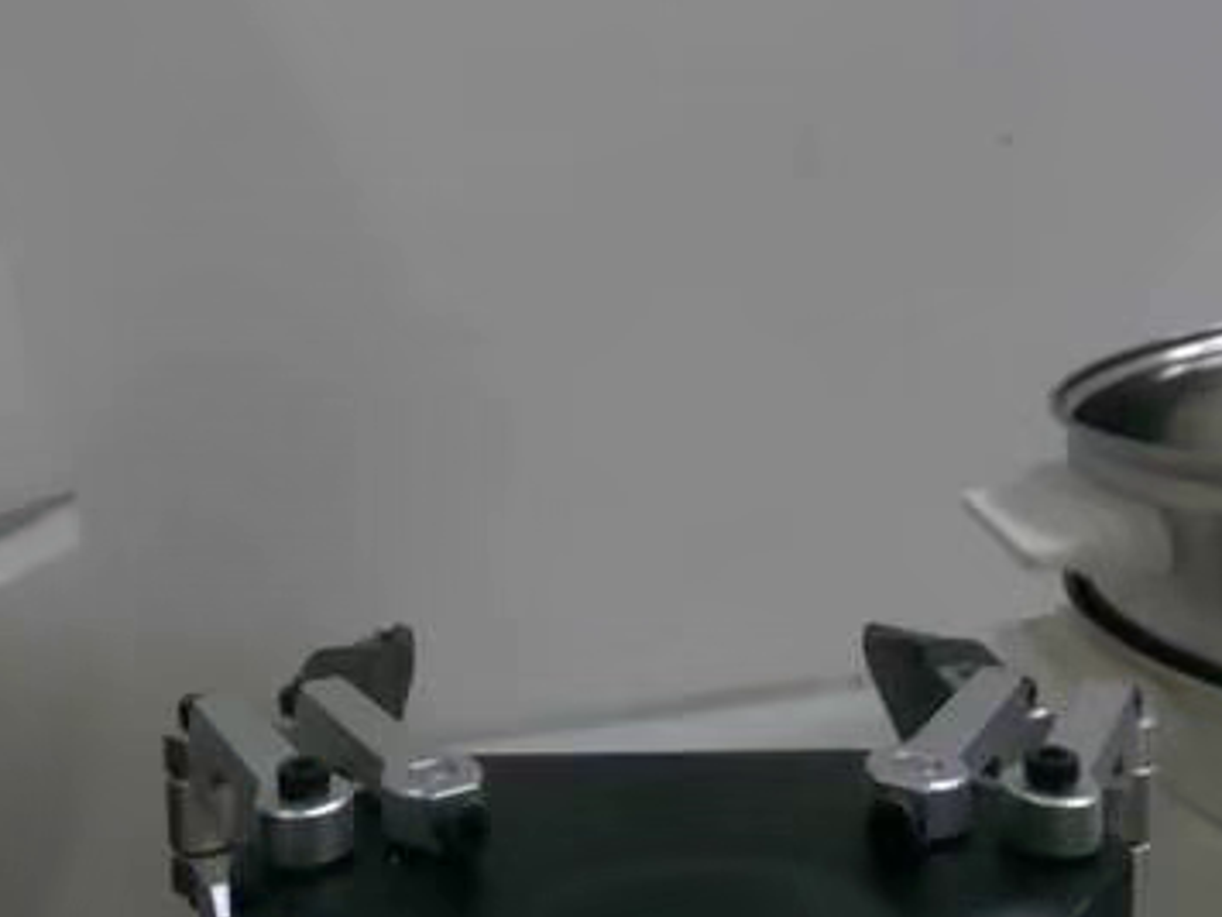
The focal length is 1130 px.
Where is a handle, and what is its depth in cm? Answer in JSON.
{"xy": [1065, 527], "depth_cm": 36.9}
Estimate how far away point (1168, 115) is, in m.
0.665
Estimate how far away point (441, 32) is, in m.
0.650
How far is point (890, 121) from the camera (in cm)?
66.5
